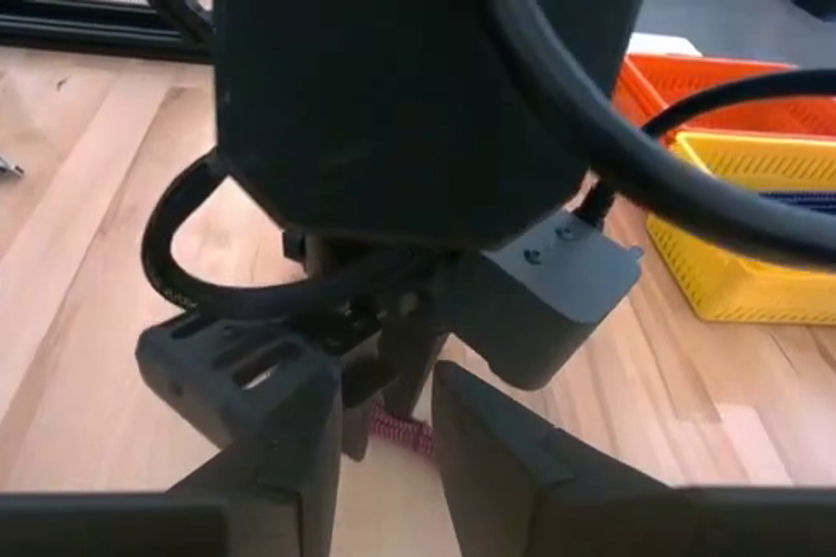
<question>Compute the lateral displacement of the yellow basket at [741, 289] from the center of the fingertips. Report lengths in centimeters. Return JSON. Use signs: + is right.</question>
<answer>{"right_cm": 21.7}</answer>
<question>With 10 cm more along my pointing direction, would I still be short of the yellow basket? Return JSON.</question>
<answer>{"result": true}</answer>
